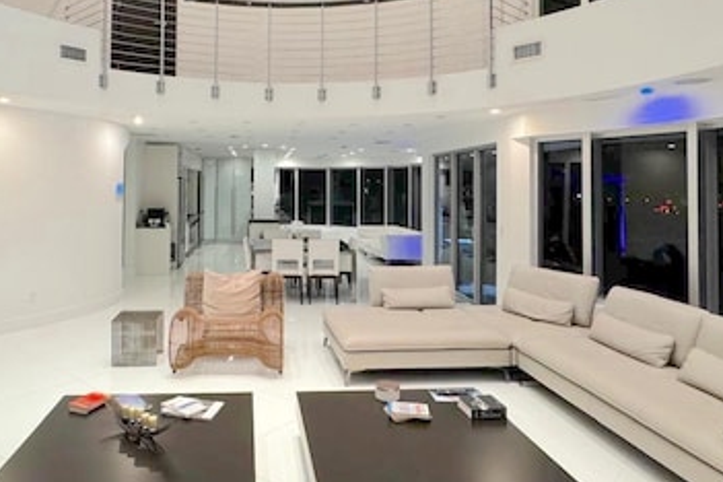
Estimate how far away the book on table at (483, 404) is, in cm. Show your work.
Edges: (458, 406), (506, 406)
Actual size: about 29.8 cm
Apparent size = 506 - 458 = 48 px
Focal length: about 560 px
Distance = focal length * actual size / apparent size = 560 * 29.8 / 48 = 347.7 cm
